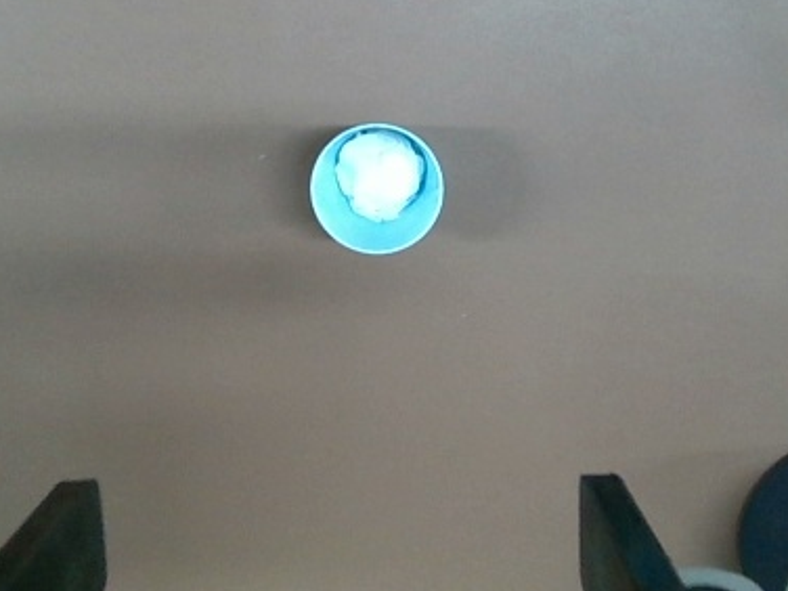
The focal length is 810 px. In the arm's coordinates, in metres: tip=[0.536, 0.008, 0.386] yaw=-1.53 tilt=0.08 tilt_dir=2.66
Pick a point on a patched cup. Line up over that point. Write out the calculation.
Patched cup: pixel (374, 191)
Where the gripper would land: (397, 178)
Gap right in the image ≈ -0.015 m
Gap up in the image ≈ -0.009 m
Image right, in the arm's axes = (cos(yaw), sin(yaw)) = (cos(-1.53), sin(-1.53)) = (0.041, -0.999)
Image up, in the arm's axes = (-sin(yaw), cos(yaw)) = (0.999, 0.041)
Move = gap right · image right + gap up · image up = -0.015 · (0.041, -0.999) + (-0.009) · (0.999, 0.041) = (-0.010, 0.015) m
Target = tip + move = (0.536, 0.008) + (-0.010, 0.015) = (0.526, 0.023) m
Distance to move = √((-0.010)² + 0.015²) = 0.018 m
Lined up to begin with (within 0.02 m)? 0.018 < 0.02, so yes
